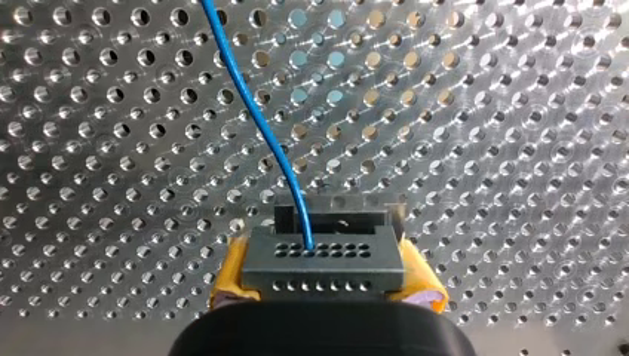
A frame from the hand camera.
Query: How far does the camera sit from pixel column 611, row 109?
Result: Roughly 24.6 cm.
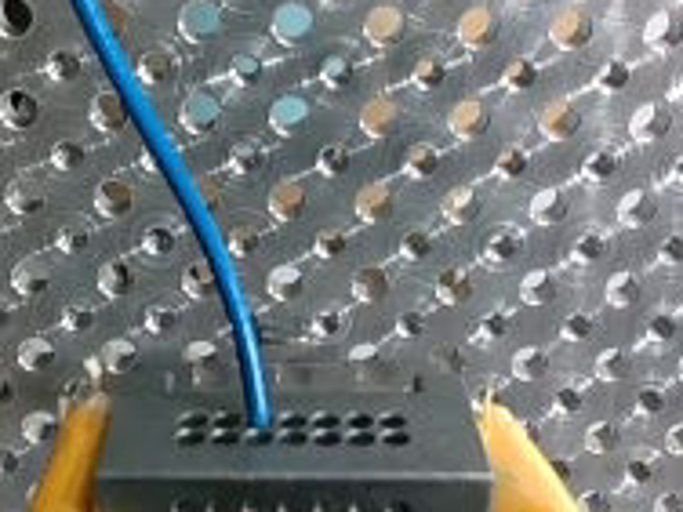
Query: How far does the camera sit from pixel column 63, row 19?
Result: Roughly 23.4 cm.
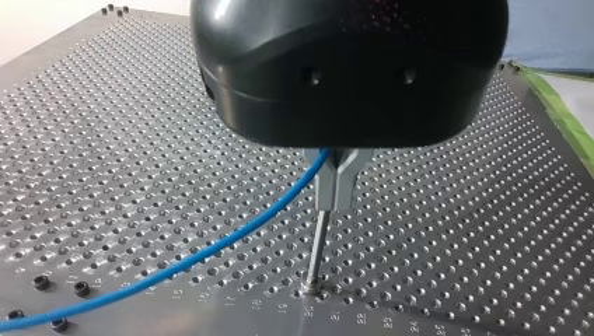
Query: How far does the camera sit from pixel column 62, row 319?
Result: Roughly 29.0 cm.
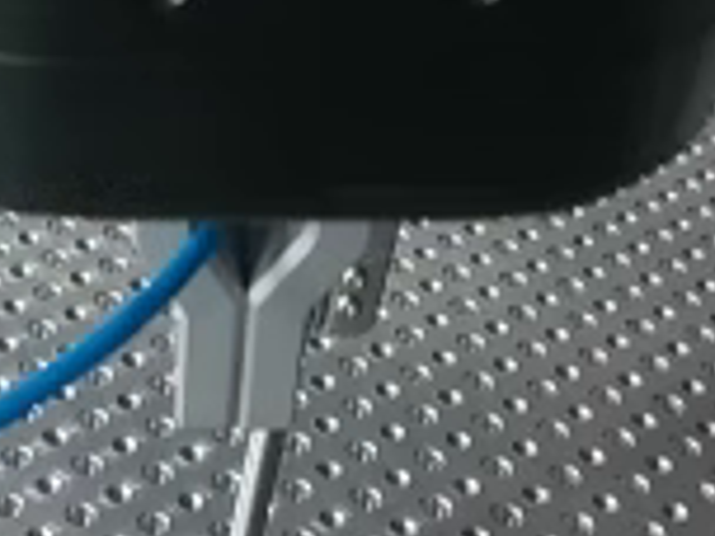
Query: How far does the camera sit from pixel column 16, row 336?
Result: Roughly 43.5 cm.
